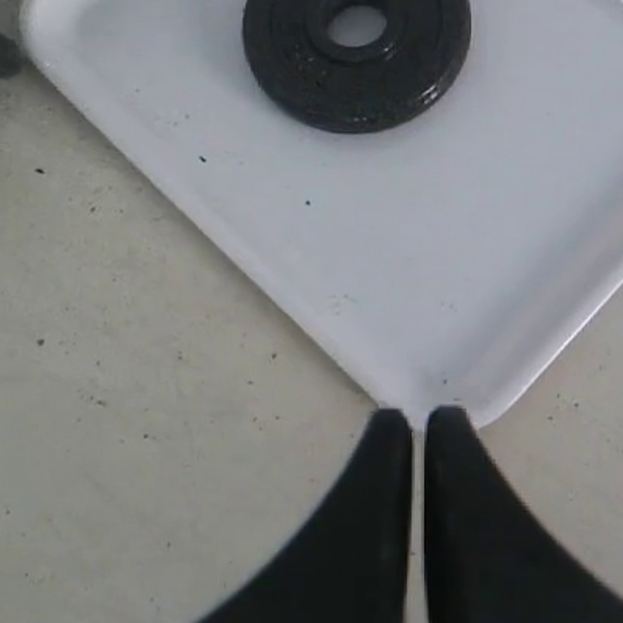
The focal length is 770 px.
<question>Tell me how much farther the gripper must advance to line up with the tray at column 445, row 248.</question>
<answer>180 mm more.</answer>
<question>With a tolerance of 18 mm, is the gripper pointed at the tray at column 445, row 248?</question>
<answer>No</answer>
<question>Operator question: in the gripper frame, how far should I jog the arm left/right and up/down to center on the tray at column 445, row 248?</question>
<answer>Move 10 mm right and 30 mm down.</answer>
